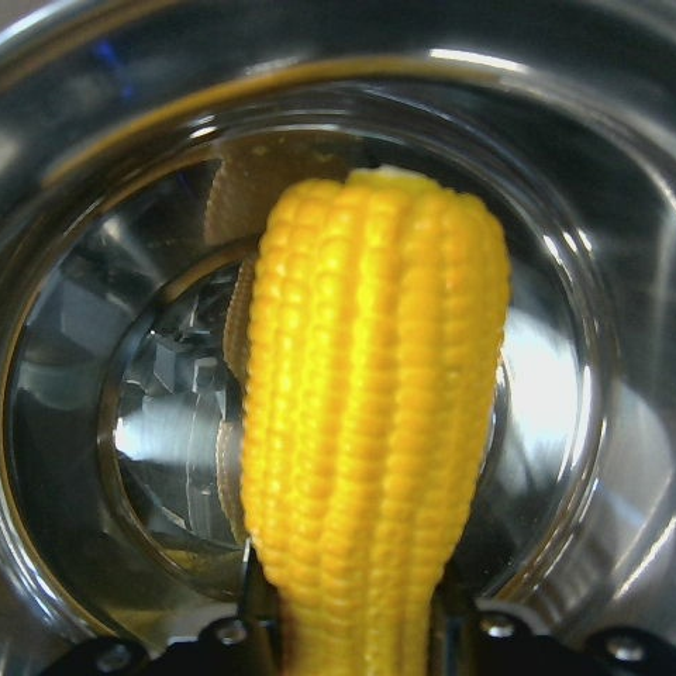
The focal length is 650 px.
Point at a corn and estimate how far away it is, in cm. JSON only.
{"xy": [380, 295], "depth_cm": 11.6}
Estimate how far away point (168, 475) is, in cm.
20.4
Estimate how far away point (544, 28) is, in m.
0.114
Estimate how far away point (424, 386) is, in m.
0.117
